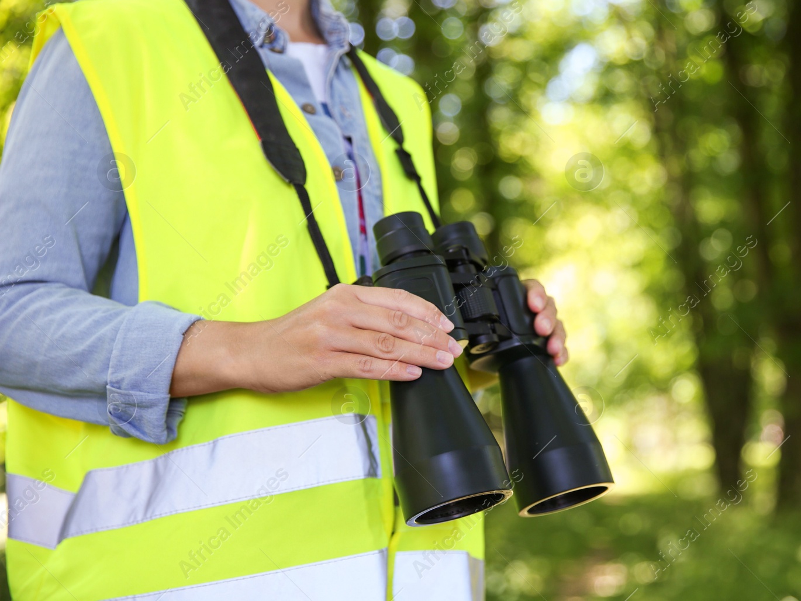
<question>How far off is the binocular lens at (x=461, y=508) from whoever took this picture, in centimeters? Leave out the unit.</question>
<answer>81.5</answer>
